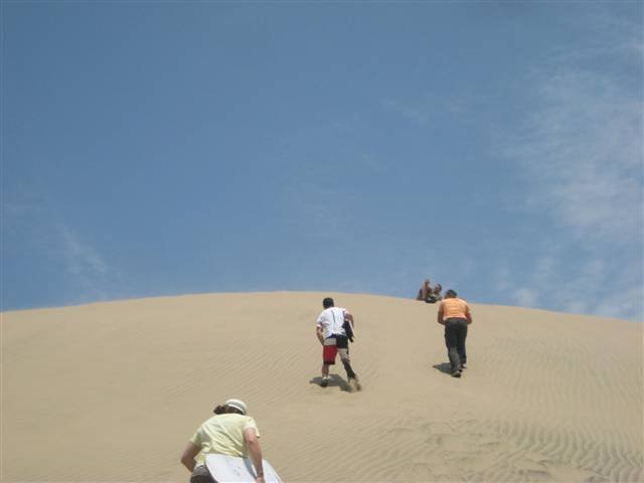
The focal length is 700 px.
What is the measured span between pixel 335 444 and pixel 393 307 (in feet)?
35.7

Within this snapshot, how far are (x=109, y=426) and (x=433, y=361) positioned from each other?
20.1 feet

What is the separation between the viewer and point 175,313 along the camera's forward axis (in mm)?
17531

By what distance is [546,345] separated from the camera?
1576 centimetres

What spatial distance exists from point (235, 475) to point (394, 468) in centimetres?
332

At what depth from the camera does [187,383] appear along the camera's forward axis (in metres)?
11.8

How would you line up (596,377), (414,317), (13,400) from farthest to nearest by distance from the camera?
1. (414,317)
2. (596,377)
3. (13,400)

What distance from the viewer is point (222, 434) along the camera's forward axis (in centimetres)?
521

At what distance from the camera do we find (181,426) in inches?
380

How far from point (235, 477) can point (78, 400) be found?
6.92 m

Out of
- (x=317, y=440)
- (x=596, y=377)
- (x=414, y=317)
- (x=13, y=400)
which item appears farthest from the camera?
(x=414, y=317)

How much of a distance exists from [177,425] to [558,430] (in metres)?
5.24

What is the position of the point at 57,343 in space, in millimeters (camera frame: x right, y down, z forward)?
(-5375, 2078, 14328)

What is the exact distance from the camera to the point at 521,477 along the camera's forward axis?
7703 millimetres

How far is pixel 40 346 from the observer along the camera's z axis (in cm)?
1423

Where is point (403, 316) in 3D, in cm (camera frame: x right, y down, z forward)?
(204, 189, 1777)

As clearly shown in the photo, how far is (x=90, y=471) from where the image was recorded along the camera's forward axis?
802 centimetres

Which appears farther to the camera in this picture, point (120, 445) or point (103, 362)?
point (103, 362)

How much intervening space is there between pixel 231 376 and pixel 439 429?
4.55 metres

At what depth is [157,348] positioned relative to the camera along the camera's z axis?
546 inches

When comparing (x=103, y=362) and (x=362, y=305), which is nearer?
(x=103, y=362)

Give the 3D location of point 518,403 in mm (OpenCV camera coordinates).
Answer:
(3128, 2568, 11195)

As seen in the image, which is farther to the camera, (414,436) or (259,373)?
(259,373)
